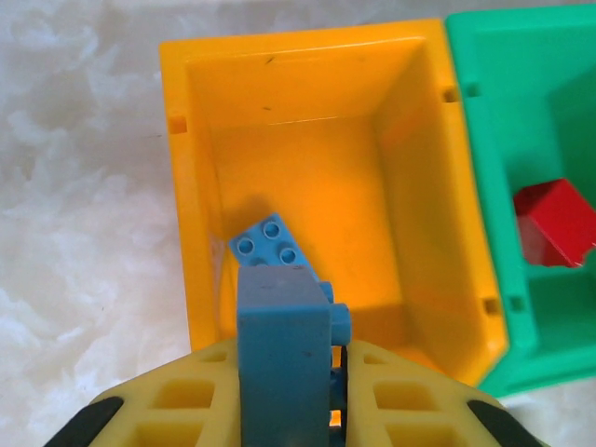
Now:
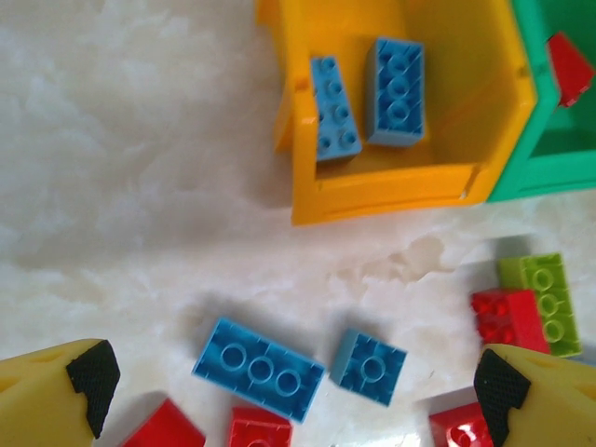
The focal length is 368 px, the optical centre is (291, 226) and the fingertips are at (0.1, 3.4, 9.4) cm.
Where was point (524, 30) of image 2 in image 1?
[494, 245]
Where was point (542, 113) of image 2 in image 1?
[518, 354]
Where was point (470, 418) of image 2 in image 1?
out of view
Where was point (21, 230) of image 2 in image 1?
out of view
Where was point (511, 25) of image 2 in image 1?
[478, 242]
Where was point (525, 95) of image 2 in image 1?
[494, 335]
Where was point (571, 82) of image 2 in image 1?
[572, 247]
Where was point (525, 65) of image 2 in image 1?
[494, 298]
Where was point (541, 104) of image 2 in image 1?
[516, 346]
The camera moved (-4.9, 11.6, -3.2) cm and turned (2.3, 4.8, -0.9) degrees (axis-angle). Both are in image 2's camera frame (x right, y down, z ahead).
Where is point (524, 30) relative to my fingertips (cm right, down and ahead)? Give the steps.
Match in image 1: (494, 245)
Lens distortion: small
With the camera's turn undone = (494, 245) rotated by (-2.3, -4.8, 0.9) degrees = (456, 262)
Disparity in y = 262 - 30 = 232 px
Pixels from centre = 262 - 226 = 36 px
Depth = (focal length * move down - pixels from centre * move ahead) / disparity = (368 * 11.6 - 36 * (-3.2)) / 232 = (4268.8 - (-115.2)) / 232 = 4384 / 232 = 18.9 cm
Right of the camera ~ 12.2 cm
Down from the camera ~ -10.2 cm
Offset = (right, down, depth) - fingertips = (12.2, -10.2, 18.9) - (0.1, 3.4, 9.4) = (12.1, -13.6, 9.5) cm
Between the fingers? no
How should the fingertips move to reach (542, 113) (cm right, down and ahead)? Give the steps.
Match in image 1: (518, 354)
Lens distortion: small
With the camera's turn undone = (518, 354) rotated by (-2.3, -4.8, 0.9) degrees = (478, 368)
Disparity in y = 368 - 113 = 255 px
Pixels from centre = 368 - 226 = 142 px
Depth = (focal length * move down - pixels from centre * move ahead) / disparity = (368 * 11.6 - 142 * (-3.2)) / 255 = (4268.8 - (-454.4)) / 255 = 4723.2 / 255 = 18.5 cm
Right of the camera ~ 12.8 cm
Down from the camera ~ -5.8 cm
Offset = (right, down, depth) - fingertips = (12.8, -5.8, 18.5) - (0.1, 3.4, 9.4) = (12.7, -9.2, 9.1) cm
Between the fingers? no
